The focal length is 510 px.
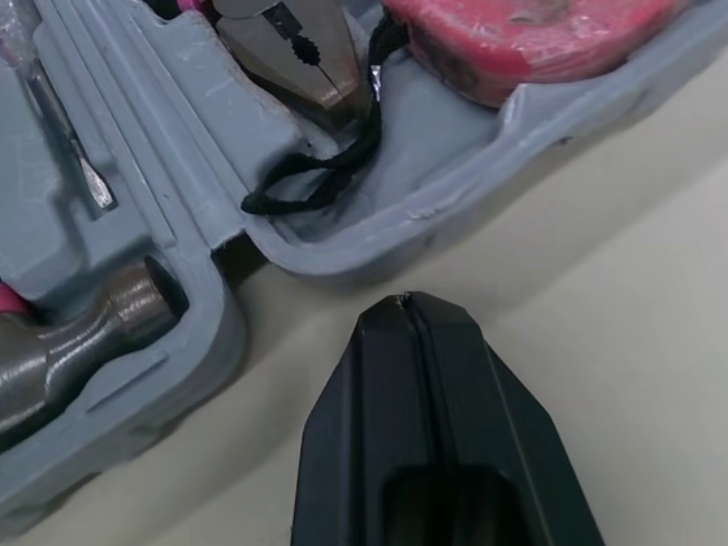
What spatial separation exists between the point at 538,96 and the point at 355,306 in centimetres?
5.5

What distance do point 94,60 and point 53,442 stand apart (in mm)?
92

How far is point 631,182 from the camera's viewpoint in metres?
0.107

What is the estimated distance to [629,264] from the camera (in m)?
0.100

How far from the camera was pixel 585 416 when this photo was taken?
92 mm

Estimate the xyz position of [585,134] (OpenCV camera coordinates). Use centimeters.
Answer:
(4.7, -3.0, 10.9)

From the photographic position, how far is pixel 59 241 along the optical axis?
0.348 feet

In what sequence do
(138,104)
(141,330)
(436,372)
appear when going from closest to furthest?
(436,372) → (141,330) → (138,104)

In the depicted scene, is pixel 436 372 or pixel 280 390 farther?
pixel 280 390

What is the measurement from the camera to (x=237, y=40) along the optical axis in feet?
0.400

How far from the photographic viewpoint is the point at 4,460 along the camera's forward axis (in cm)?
8.6

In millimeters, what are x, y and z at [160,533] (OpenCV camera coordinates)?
(-38, 49, 95)

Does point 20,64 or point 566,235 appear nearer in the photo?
point 566,235

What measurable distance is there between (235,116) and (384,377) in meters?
0.072

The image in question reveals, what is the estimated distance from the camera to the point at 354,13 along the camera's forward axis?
0.406 ft

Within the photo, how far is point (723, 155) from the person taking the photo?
10.6 cm

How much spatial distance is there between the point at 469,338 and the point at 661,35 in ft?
0.243
